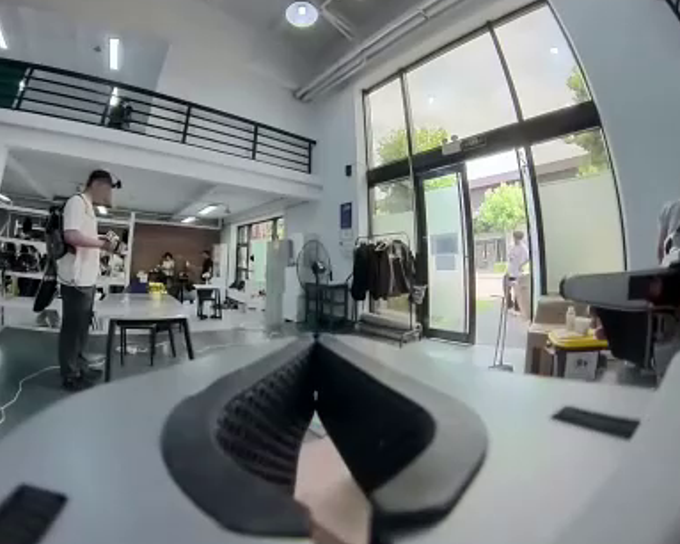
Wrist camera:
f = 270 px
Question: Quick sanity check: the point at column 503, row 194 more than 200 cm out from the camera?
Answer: Yes

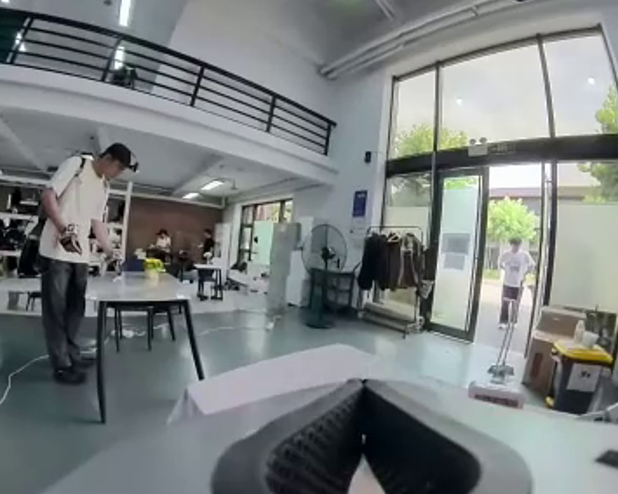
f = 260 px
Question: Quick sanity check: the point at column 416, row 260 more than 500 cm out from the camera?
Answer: No

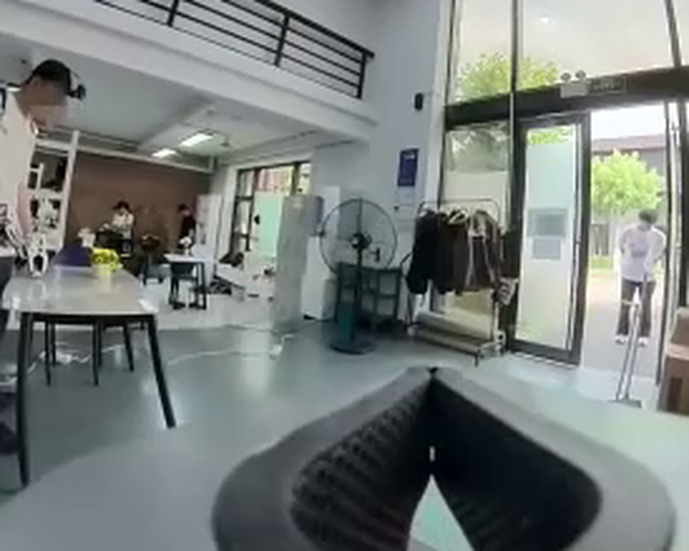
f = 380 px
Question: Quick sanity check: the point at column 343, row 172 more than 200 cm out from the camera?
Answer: Yes

